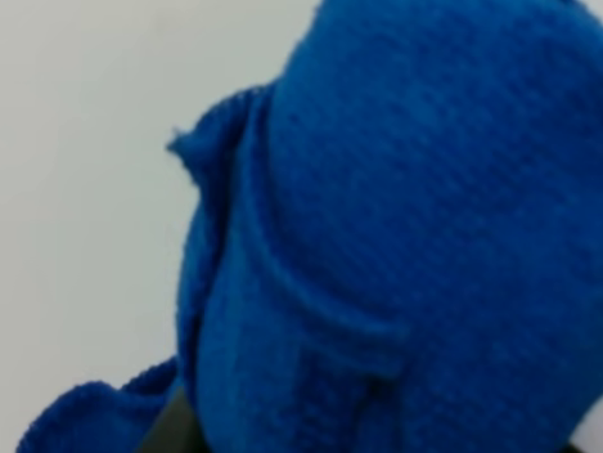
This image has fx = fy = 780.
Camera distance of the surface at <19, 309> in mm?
Approximately 310 millimetres
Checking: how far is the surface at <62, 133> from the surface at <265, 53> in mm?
Approximately 99 millimetres
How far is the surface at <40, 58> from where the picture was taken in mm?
Approximately 335 millimetres
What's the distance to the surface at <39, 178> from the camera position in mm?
Approximately 318 millimetres
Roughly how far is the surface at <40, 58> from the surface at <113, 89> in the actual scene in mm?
Approximately 50 millimetres
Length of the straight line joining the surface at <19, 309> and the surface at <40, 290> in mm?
Approximately 13 millimetres
